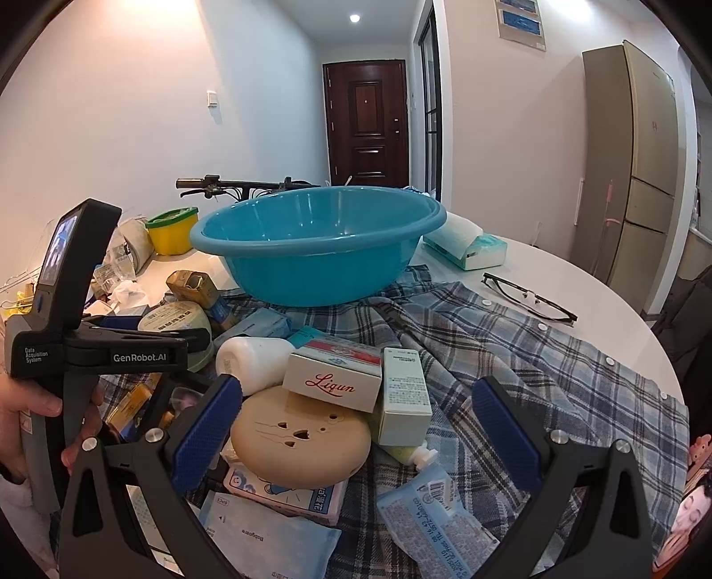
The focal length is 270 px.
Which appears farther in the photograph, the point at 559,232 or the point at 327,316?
the point at 559,232

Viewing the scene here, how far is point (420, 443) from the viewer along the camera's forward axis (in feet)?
0.472

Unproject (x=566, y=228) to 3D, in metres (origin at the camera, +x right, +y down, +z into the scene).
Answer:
(1.433, -0.468, 1.399)

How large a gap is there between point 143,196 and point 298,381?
108.4 centimetres

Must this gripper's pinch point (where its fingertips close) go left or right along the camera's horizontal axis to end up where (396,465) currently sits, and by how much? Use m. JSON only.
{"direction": "right", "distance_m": 0.026}

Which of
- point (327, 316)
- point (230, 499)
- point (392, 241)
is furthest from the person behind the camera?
point (327, 316)

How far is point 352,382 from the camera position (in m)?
0.150

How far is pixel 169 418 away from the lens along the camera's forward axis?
149mm

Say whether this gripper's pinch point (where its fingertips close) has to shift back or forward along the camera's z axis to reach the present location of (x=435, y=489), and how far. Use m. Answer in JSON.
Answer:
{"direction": "back", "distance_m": 0.019}

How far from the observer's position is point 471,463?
148 millimetres

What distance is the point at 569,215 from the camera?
4.405 ft

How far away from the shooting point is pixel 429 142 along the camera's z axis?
2.497m

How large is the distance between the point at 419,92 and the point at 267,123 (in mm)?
1926

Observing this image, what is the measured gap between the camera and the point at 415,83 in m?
2.538

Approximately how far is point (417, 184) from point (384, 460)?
144.73 inches

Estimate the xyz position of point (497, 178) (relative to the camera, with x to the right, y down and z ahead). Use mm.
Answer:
(841, -699, 1340)

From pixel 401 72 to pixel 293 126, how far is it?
211.6 centimetres

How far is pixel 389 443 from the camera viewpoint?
0.144 meters

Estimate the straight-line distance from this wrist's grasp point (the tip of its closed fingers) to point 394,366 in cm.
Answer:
6.1

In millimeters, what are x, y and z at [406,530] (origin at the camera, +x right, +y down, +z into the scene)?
(26, 114, 97)

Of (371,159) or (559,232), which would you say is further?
(371,159)

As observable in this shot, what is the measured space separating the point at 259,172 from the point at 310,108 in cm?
164.3

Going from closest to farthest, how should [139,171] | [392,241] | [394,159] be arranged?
[392,241] < [139,171] < [394,159]

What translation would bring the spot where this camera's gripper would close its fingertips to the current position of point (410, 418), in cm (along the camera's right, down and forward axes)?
(3.0, 3.0, 0.9)

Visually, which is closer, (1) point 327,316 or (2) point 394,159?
(1) point 327,316

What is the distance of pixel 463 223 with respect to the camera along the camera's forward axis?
15.30 inches

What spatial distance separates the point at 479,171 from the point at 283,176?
1.585 m
